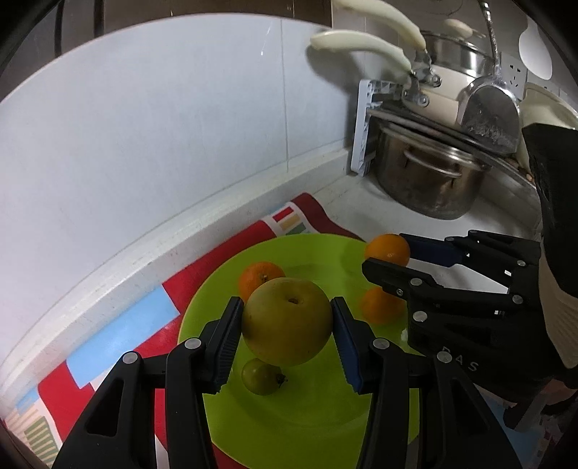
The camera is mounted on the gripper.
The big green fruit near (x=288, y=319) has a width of 0.042m.
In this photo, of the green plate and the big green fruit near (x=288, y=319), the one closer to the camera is the big green fruit.
